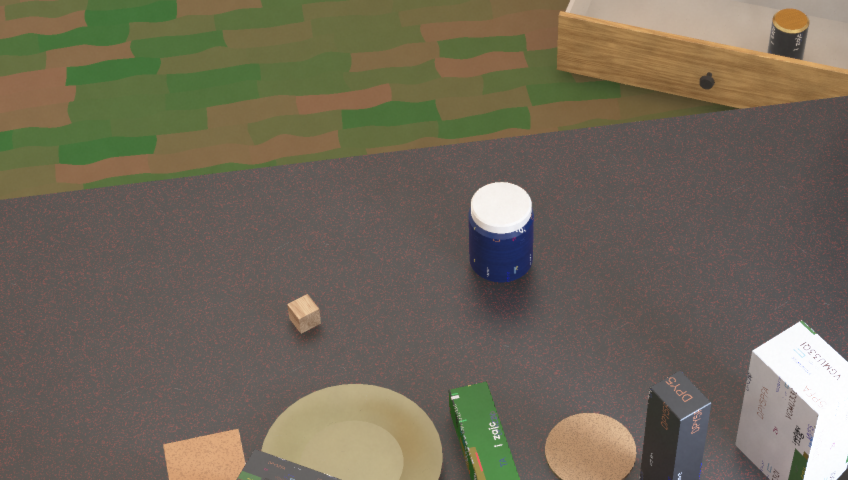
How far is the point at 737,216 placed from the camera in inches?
82.49

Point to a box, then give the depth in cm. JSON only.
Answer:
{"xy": [796, 408], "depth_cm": 173.2}

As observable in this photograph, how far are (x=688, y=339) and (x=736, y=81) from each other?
125.7cm

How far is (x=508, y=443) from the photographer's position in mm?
1890

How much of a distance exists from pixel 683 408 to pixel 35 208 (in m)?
0.881

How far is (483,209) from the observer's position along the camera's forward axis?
197.9cm

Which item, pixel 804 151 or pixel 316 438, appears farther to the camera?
pixel 804 151

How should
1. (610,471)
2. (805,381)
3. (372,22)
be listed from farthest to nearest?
(372,22) → (610,471) → (805,381)

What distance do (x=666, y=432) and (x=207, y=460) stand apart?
0.463 metres

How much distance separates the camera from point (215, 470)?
5.783 feet

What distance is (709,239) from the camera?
6.800ft

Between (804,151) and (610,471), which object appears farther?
(804,151)

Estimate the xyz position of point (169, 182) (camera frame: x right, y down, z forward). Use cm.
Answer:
(-31.5, -7.1, 216.2)

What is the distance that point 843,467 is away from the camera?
1832 millimetres

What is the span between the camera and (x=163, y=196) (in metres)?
2.147

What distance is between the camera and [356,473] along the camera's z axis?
186.6 cm

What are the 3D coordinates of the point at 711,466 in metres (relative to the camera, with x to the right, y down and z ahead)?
(0.307, 0.242, 1.863)

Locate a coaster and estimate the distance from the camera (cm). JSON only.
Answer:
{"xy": [590, 448], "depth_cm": 187.8}

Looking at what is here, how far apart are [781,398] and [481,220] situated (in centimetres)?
40.9
